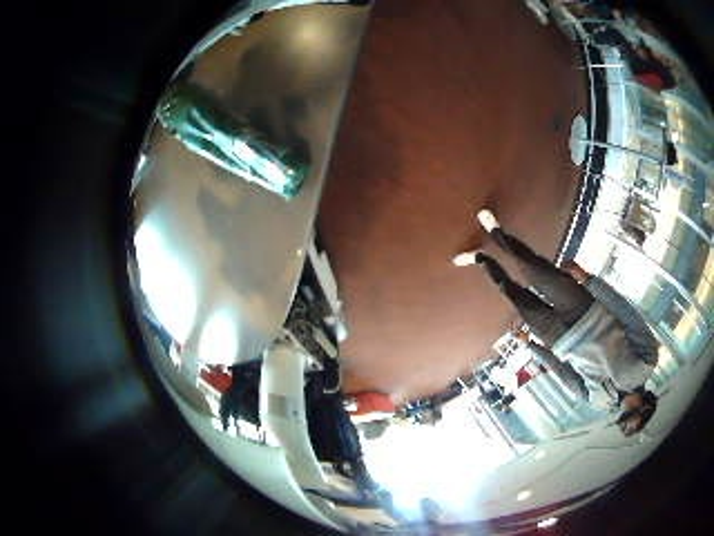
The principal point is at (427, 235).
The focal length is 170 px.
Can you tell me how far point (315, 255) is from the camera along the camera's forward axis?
2.095ft

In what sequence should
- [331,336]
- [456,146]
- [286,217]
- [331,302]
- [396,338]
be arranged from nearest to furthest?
[286,217] → [331,336] → [331,302] → [456,146] → [396,338]

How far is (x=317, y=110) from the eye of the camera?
3.22 inches

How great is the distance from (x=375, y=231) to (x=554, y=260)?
2.682 metres

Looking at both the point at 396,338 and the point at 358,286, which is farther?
the point at 396,338

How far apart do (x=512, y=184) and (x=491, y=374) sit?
488.5 centimetres

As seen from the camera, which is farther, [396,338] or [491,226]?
[396,338]

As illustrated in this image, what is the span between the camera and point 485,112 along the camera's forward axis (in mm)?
829

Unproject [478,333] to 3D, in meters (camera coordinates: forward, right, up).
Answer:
(2.129, 0.712, -1.401)

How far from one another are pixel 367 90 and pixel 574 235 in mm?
2793

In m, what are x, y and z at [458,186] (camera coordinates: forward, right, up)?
(0.982, 0.180, 0.299)

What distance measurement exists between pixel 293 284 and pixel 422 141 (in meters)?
0.843

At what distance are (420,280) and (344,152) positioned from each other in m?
0.934

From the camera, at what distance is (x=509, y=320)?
2.474m

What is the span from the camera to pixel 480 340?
7.613 feet

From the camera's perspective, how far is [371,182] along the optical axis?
0.769 metres

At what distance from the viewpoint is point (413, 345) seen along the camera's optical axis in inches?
62.09

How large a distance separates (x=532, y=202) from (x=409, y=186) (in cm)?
114.8

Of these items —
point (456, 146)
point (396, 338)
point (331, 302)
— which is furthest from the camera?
point (396, 338)

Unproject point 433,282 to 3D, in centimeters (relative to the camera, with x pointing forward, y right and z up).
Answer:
(125.9, 4.0, -35.8)

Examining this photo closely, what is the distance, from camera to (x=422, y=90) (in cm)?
66.0

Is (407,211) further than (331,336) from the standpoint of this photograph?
Yes

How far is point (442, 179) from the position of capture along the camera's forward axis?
92.1 centimetres
